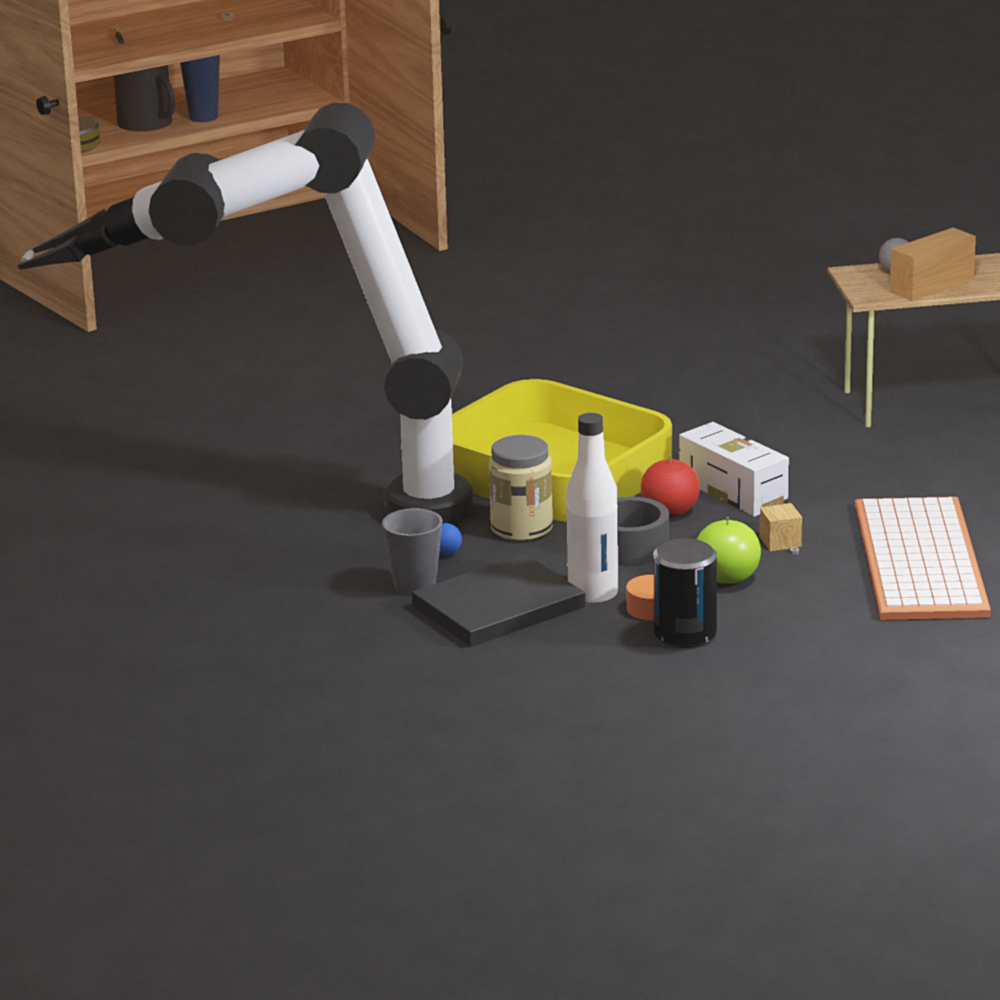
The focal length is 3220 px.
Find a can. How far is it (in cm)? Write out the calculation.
Location: (685, 592)
Opposite edges: (685, 538), (685, 647)
Size in pixels = 647 - 538 = 109 px
True size ≈ 12.7 cm
Depth = focal length · true size / size in pixels = 3220 · 12.7 / 109 = 375.2 cm
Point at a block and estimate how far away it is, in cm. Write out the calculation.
Location: (932, 264)
Opposite edges: (890, 279), (974, 250)
Size in pixels = √((974 - 890)² + (279 - 250)²) = 89 px
True size ≈ 12.4 cm
Depth = focal length · true size / size in pixels = 3220 · 12.4 / 89 = 448.6 cm
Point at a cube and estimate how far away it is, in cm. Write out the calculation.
Location: (780, 527)
Opposite edges: (781, 505), (781, 549)
Size in pixels = 549 - 505 = 44 px
True size ≈ 5.5 cm
Depth = focal length · true size / size in pixels = 3220 · 5.5 / 44 = 402.5 cm
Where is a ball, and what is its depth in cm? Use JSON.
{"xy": [449, 540], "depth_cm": 397.0}
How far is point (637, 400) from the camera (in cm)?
439.6
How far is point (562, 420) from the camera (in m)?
4.31
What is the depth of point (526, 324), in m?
4.64
